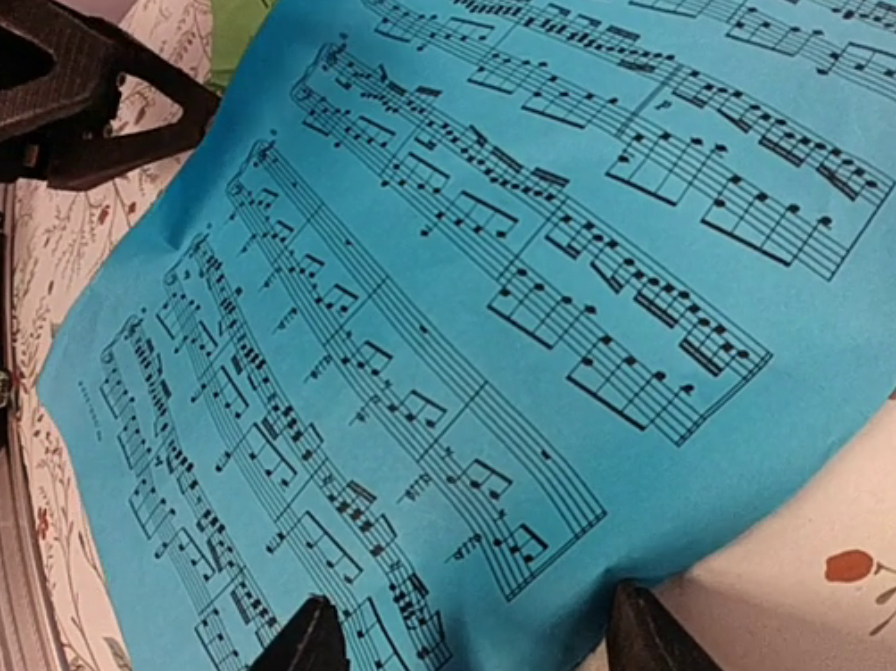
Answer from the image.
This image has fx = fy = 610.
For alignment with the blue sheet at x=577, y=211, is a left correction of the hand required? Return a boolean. False
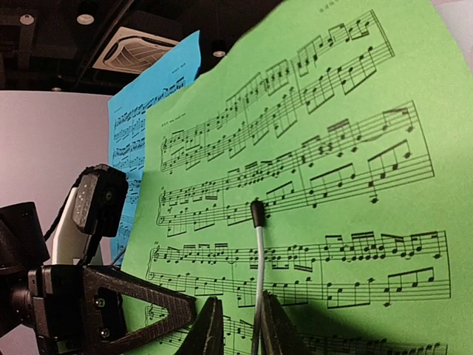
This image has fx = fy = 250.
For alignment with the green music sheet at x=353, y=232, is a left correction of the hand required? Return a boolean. False
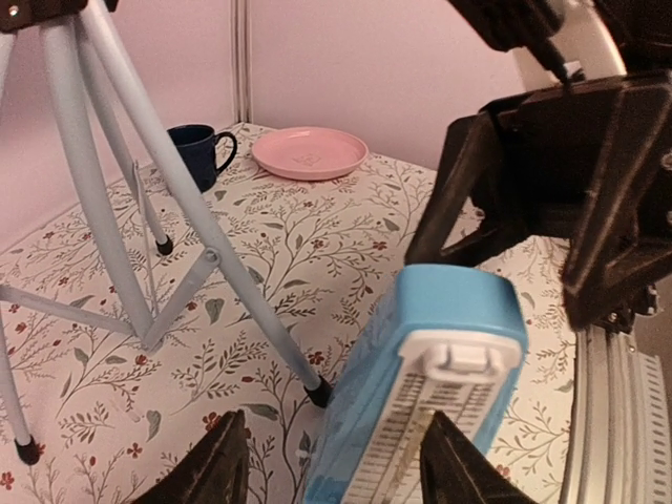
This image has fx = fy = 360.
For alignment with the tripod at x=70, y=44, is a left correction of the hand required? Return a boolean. True
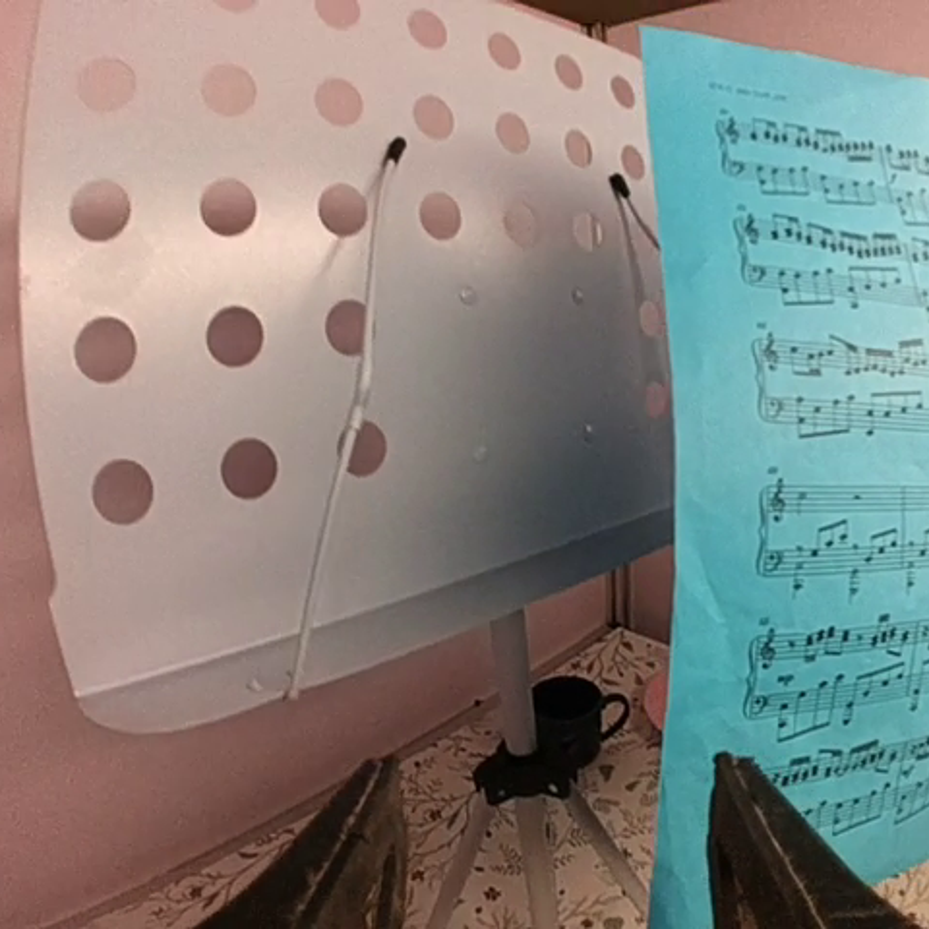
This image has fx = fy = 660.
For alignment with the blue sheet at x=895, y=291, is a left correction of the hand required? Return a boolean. False
